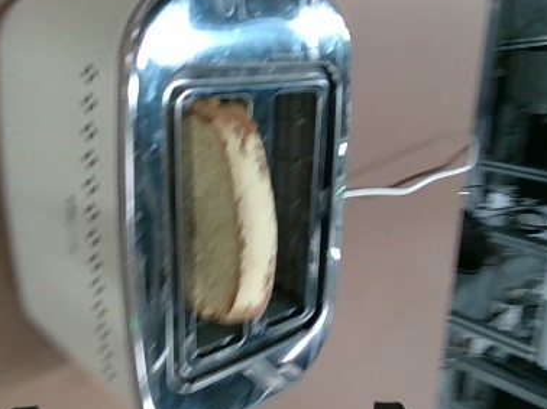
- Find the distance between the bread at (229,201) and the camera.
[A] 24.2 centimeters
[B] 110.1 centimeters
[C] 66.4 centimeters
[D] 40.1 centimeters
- A
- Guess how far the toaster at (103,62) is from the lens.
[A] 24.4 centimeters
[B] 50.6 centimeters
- A
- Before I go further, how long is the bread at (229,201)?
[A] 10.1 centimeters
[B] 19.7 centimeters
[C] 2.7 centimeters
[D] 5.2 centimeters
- A
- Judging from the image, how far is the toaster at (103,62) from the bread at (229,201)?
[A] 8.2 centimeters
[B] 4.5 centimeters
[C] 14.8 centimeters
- A
